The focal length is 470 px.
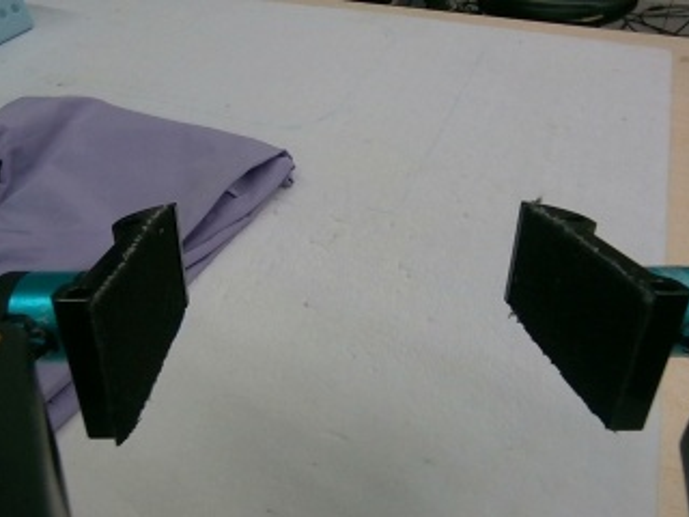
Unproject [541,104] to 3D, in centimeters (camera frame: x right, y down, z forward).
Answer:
(12.8, -10.1, 31.5)

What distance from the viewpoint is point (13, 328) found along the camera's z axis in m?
0.067

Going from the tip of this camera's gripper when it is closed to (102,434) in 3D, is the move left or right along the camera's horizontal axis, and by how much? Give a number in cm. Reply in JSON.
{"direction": "left", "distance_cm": 4.1}

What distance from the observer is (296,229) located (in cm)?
24.0

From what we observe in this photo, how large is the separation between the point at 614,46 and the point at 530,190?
0.654ft

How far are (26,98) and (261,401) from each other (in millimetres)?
296

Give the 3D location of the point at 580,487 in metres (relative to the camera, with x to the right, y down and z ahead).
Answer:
(0.075, 0.074, 0.156)

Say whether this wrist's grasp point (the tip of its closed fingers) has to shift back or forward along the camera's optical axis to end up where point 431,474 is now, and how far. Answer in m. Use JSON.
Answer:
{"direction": "forward", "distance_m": 0.045}

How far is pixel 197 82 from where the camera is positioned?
13.93 inches

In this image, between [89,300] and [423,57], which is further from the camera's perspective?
[423,57]

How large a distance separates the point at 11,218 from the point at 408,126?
23.6 centimetres

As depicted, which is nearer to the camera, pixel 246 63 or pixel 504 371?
pixel 504 371

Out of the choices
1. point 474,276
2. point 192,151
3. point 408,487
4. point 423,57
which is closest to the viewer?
point 408,487

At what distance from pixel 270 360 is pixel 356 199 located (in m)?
0.105

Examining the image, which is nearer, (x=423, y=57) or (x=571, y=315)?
(x=571, y=315)

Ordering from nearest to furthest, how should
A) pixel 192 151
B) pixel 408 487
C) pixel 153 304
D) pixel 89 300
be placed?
pixel 89 300, pixel 153 304, pixel 408 487, pixel 192 151

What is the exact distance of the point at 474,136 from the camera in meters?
0.292

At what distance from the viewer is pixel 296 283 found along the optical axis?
21.5 centimetres

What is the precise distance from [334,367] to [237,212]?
9.8cm

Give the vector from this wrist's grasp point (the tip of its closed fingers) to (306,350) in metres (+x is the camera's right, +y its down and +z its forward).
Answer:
(-0.016, 0.031, 0.078)

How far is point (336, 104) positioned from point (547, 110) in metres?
0.137

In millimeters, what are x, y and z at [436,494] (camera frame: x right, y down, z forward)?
(29, 77, 154)

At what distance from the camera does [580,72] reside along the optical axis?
0.343 meters

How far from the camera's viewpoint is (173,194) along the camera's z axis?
0.791 ft

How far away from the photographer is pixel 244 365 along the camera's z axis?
0.187m

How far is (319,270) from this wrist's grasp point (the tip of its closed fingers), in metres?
0.109

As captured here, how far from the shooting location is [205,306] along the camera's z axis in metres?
0.207
